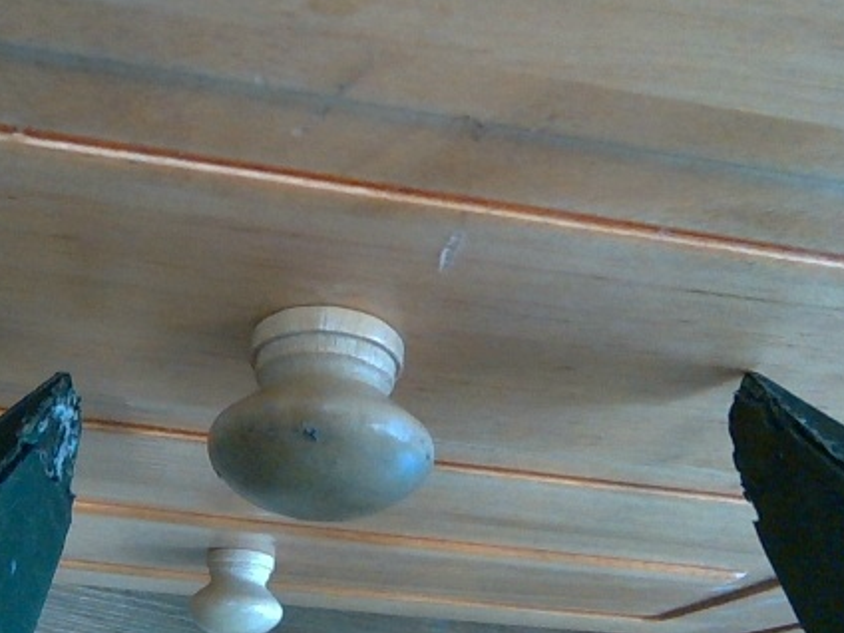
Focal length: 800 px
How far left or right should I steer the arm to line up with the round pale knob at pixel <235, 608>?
3.2 centimetres to the left.
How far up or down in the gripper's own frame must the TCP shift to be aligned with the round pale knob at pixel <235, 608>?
12.1 centimetres down.
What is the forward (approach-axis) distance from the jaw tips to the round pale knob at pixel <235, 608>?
5.0 centimetres.
